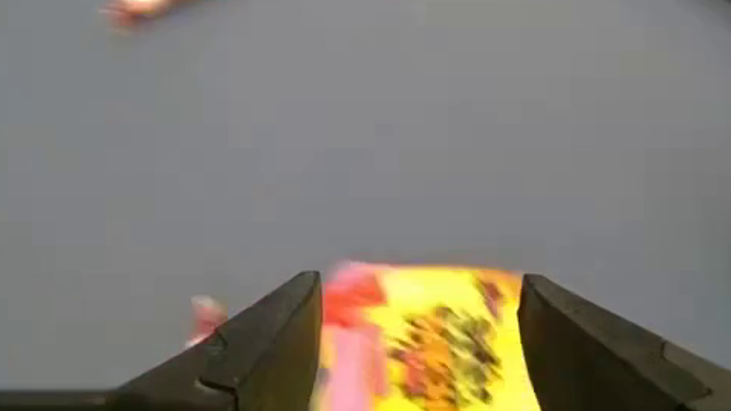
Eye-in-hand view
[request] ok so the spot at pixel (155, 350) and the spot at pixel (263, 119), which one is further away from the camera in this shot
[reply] the spot at pixel (263, 119)
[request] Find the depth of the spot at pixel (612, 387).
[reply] 7.0 centimeters
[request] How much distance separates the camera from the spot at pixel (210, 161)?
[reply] 21.2 centimeters
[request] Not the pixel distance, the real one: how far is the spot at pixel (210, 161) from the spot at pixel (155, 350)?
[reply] 7.9 centimeters
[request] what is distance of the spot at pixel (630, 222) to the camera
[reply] 21.2 centimeters
